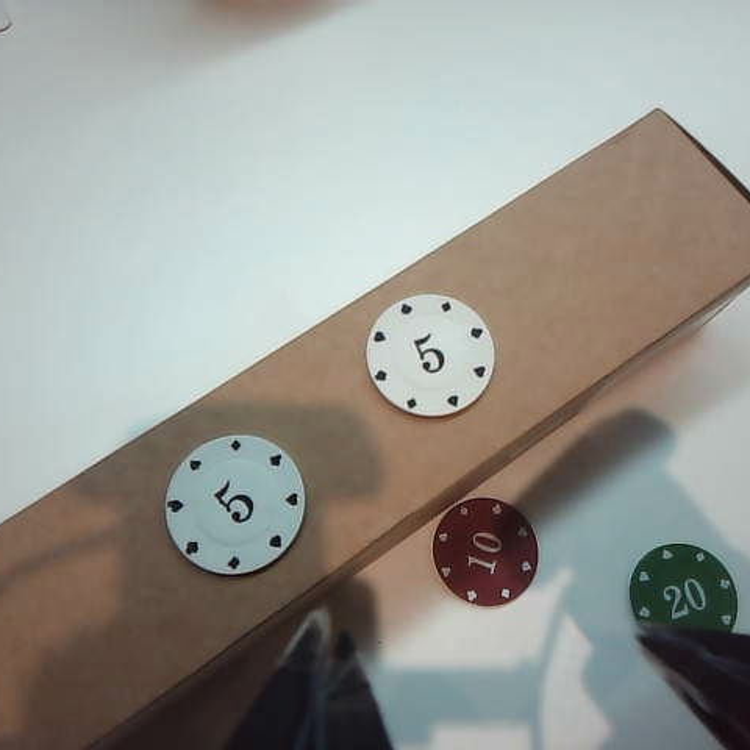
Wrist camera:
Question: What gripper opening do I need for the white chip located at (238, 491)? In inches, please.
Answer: 1.5 inches.

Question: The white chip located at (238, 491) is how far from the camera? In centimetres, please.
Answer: 19.9 centimetres.

